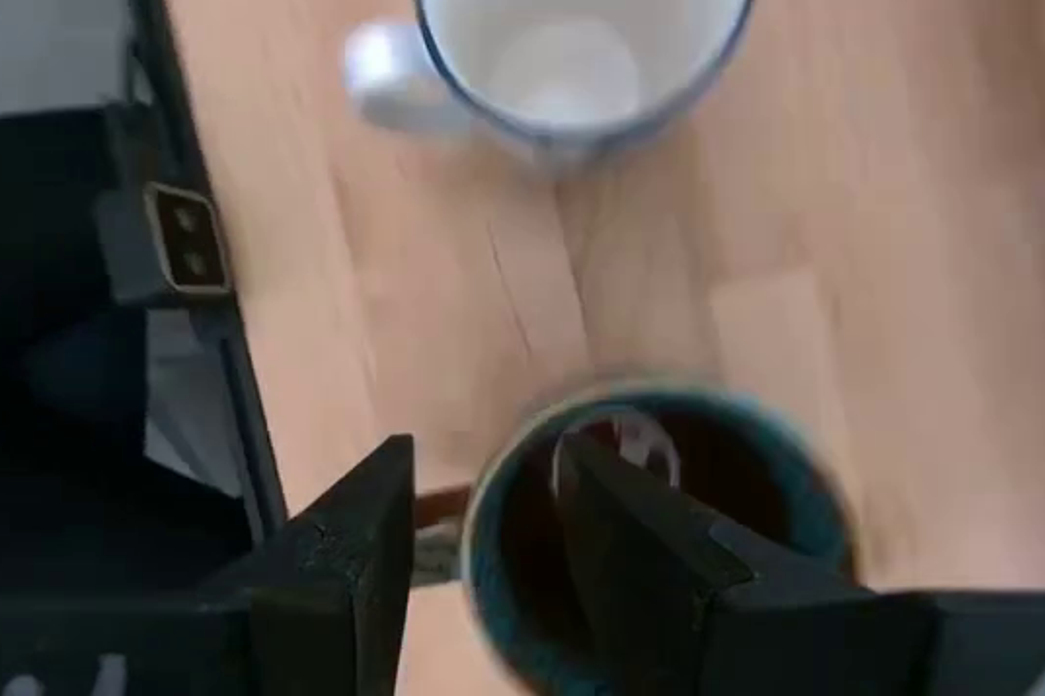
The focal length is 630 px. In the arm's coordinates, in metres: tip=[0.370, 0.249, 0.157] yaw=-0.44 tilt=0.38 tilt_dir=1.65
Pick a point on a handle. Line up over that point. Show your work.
Handle: pixel (402, 98)
Spot straight below the gripper: (534, 379)
Offset right in the picture ≈ -0.034 m
Offset up in the picture ≈ 0.088 m
Picture right, in the arm's axes = (cos(yaw), sin(yaw)) = (cos(-0.44), sin(-0.44)) = (0.905, -0.426)
Picture up, in the arm's axes = (-sin(yaw), cos(yaw)) = (0.426, 0.905)
Move = offset right * picture right + offset up * picture up = -0.034 * (0.905, -0.426) + 0.088 * (0.426, 0.905) = (0.007, 0.094) m
New position = tip + move = (0.370, 0.249) + (0.007, 0.094) = (0.377, 0.343) m
Length of the move = sqrt(0.007^2 + 0.094^2) = 0.094 m
Lined up before the move (within 0.02 m)? 0.094 >= 0.02, so no
